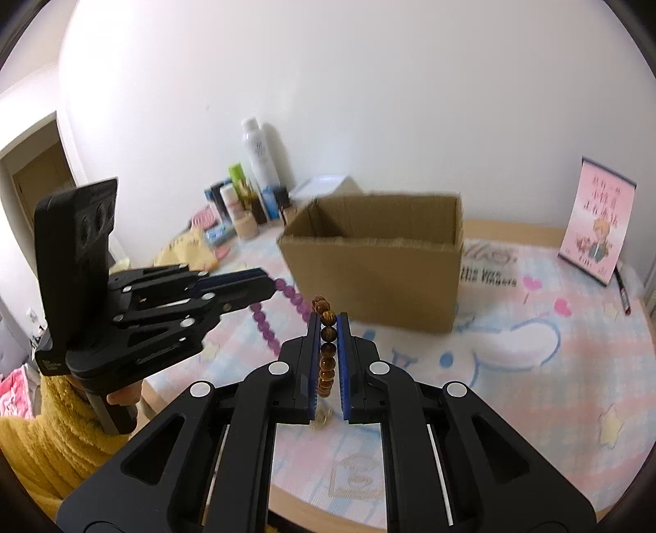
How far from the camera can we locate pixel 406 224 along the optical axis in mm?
280

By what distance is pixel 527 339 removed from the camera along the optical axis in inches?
7.84

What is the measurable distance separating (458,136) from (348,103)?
203 millimetres

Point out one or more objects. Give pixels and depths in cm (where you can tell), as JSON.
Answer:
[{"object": "amber bead bracelet", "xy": [328, 352]}, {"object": "yellow fleece sleeve", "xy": [53, 430]}, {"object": "open cardboard box", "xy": [377, 267], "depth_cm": 21.5}]

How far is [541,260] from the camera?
27.2 cm

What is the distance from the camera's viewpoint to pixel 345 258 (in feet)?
0.740

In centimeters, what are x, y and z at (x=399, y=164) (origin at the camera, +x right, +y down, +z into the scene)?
(13.3, -17.4, 42.8)

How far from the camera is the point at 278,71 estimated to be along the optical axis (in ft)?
1.310

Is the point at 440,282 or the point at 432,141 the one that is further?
the point at 432,141

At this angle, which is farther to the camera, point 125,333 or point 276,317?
point 276,317

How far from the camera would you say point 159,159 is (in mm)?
735

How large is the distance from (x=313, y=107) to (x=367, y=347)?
47.0 cm

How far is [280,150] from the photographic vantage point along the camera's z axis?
0.518m

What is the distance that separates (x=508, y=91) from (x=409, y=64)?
168 mm

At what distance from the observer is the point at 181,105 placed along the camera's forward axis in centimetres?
53.8

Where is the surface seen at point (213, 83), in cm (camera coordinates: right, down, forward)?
(-27.9, -43.3, 46.4)

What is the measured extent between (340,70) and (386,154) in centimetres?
18.3

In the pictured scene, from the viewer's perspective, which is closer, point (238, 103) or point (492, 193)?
point (492, 193)
